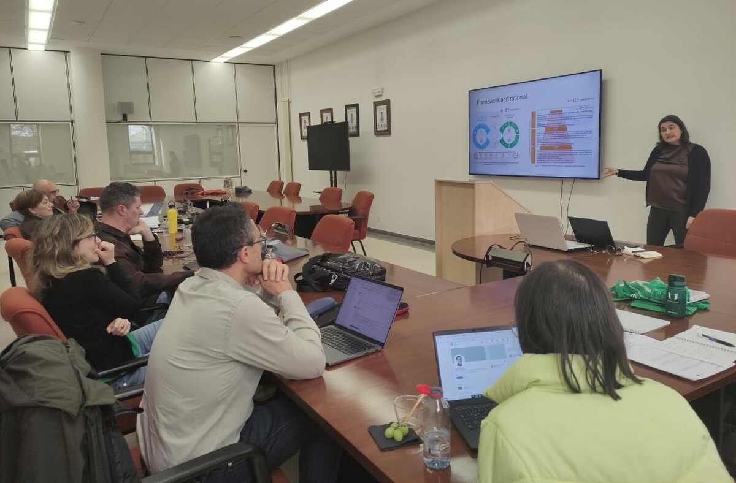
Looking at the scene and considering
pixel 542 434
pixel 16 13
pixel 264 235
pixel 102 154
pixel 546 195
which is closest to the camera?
pixel 542 434

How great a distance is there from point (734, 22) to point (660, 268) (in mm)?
2453

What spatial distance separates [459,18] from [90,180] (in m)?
6.65

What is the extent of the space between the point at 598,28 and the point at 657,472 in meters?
4.88

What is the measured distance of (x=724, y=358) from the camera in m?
1.60

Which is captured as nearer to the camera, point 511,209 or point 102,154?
point 511,209

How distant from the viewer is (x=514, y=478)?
0.87m

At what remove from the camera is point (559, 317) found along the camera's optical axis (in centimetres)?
103

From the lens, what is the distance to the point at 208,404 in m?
1.53

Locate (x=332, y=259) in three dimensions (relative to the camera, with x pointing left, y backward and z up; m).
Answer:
(0.18, -2.71, -0.09)

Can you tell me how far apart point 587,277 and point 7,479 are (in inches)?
46.3

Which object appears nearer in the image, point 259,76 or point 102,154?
point 102,154

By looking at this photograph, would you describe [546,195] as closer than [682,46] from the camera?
No

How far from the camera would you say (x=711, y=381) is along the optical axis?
58.0 inches

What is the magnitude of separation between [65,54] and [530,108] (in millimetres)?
7904

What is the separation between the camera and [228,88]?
10727 millimetres

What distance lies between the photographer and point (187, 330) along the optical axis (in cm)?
153

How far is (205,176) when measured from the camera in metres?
10.7

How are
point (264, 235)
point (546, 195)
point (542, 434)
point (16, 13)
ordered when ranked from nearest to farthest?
point (542, 434)
point (264, 235)
point (546, 195)
point (16, 13)

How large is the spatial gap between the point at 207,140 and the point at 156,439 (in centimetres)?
982

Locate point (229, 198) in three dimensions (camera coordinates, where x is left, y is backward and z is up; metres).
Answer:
(1.74, -6.78, 0.54)

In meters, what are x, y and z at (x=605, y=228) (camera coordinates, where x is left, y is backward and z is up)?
(-1.37, -3.11, 0.08)

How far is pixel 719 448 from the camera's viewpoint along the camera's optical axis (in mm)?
1908
